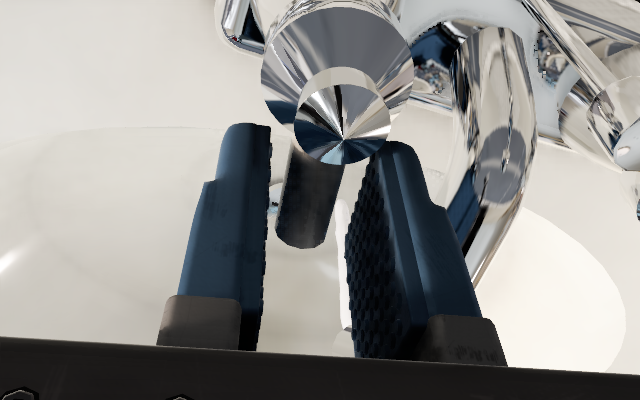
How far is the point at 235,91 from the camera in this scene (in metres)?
0.178

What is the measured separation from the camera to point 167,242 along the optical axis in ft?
1.279

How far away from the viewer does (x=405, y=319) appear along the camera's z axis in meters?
0.086

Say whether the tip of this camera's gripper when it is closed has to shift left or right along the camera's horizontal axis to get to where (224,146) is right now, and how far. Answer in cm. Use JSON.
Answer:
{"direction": "left", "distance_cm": 1.9}

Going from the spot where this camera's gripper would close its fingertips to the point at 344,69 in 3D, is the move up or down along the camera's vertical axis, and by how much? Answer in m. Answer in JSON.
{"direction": "up", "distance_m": 0.021}

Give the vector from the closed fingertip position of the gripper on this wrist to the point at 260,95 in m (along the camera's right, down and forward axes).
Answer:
(-0.019, -0.035, 0.048)

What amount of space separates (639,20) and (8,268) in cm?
35.4

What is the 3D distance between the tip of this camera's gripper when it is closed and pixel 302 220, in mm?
13

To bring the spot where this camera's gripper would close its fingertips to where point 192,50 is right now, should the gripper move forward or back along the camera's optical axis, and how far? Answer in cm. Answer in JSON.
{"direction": "forward", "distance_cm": 3.5}

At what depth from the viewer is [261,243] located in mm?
90

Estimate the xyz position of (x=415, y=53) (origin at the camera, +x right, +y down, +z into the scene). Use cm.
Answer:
(2.8, -4.3, 14.6)

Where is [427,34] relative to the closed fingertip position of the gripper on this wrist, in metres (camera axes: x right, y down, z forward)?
(0.033, -0.044, 0.011)

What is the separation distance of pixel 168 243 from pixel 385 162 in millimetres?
310

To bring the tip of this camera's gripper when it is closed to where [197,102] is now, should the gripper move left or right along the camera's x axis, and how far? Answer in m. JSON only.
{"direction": "left", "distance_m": 0.042}

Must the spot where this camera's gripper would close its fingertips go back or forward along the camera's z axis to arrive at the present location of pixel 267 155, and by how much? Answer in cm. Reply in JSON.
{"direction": "back", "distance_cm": 2.3}

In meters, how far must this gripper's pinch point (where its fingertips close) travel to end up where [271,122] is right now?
0.064

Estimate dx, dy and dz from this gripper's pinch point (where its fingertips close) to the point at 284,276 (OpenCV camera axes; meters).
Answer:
(-0.028, 0.068, 0.299)

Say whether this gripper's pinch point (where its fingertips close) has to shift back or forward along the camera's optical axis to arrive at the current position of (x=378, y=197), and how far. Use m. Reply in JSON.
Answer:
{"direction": "back", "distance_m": 0.020}

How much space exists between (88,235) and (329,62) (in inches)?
12.40

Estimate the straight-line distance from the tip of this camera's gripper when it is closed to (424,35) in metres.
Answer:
0.056
